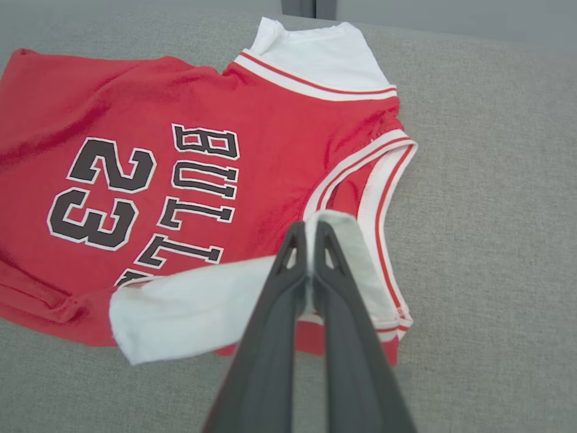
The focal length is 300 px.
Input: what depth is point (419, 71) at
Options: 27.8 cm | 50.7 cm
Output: 27.8 cm
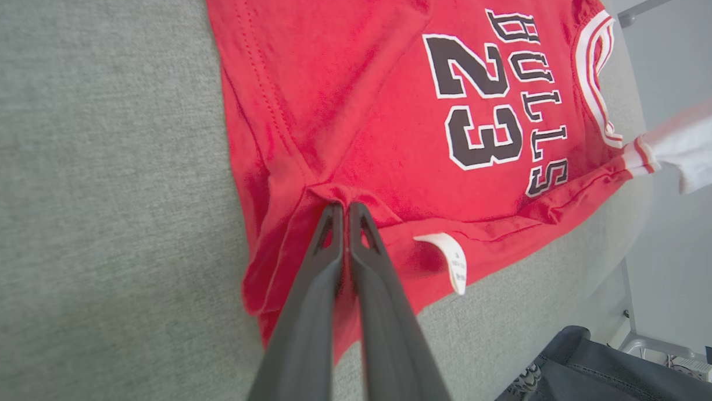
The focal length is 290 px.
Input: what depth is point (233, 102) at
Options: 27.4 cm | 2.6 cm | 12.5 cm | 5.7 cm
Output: 12.5 cm
